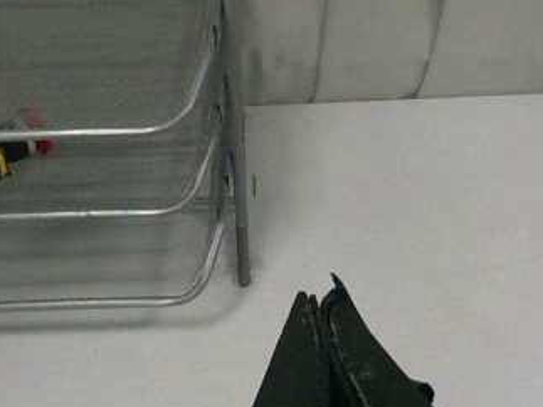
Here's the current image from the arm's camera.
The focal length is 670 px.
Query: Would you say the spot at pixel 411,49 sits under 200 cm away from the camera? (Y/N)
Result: Y
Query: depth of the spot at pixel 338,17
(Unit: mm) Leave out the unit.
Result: 677
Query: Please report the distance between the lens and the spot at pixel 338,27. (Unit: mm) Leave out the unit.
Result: 684
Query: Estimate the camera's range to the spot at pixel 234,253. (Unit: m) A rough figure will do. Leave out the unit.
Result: 0.53
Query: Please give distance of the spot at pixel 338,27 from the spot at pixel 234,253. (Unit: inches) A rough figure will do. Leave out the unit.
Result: 11
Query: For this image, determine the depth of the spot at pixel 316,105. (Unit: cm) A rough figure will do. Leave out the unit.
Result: 75
